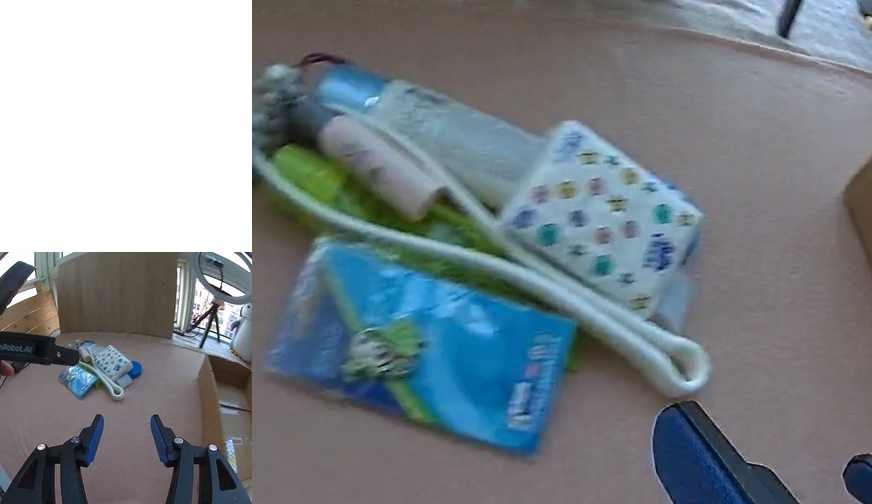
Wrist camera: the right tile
Input: What is the distance between the camera and the point at (310, 100) in cm? Tell me briefly.
Output: It's 22 cm away.
Input: Looking at this photo, what's the depth of the blue packet at (421, 343) in cm? Tell me briefly.
Output: 21 cm or so.
Input: Need depth of the bottle at (428, 116) from the camera. Give it in cm. Tell me briefly.
Output: 24 cm or so.
